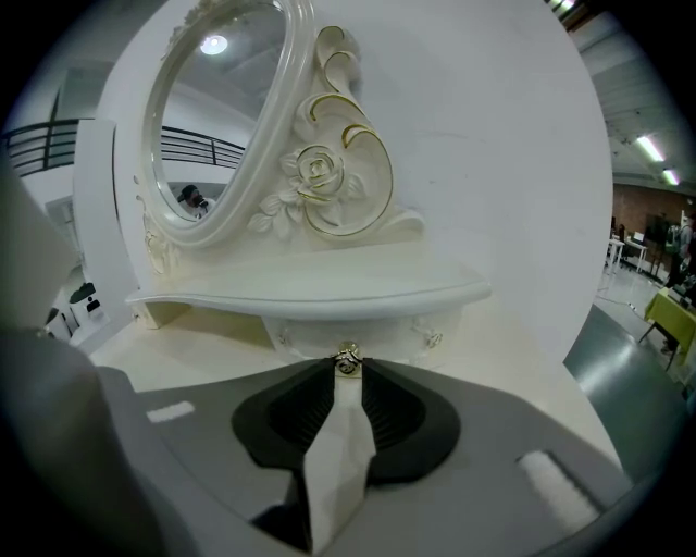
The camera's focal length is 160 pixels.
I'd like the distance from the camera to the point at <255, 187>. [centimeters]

About 19 cm from the camera.

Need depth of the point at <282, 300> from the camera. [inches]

Estimated at 4 in.

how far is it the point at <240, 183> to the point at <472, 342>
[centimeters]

That's roughly 34 cm.

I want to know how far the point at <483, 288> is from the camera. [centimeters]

It's about 8 cm away.

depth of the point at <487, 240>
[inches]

7 in or so.

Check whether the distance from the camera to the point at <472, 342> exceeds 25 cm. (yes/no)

no

